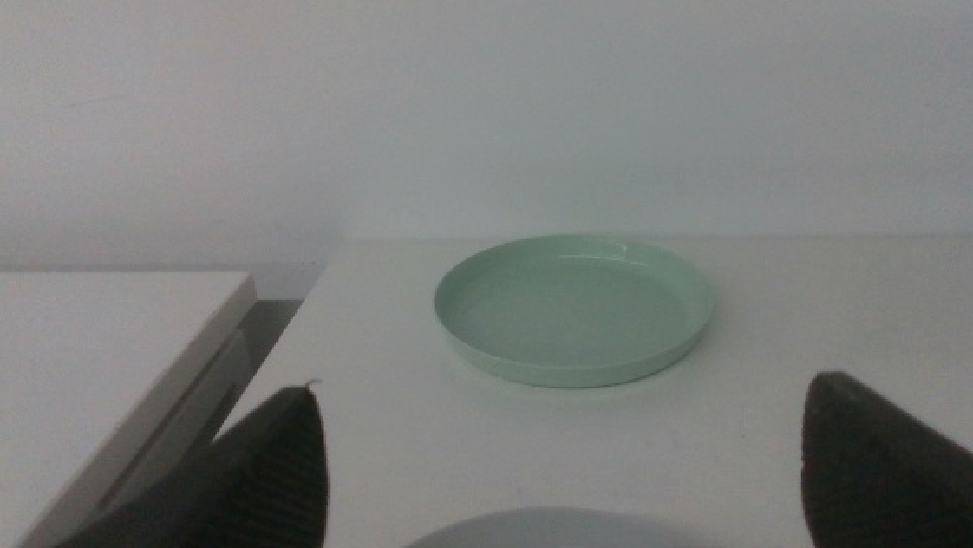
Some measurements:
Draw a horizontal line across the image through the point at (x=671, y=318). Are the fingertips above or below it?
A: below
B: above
A
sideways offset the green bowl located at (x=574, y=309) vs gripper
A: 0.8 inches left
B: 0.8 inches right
B
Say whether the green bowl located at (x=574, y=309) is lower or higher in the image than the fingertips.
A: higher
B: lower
A
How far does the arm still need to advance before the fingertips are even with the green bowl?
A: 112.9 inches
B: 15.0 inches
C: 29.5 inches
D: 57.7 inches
B
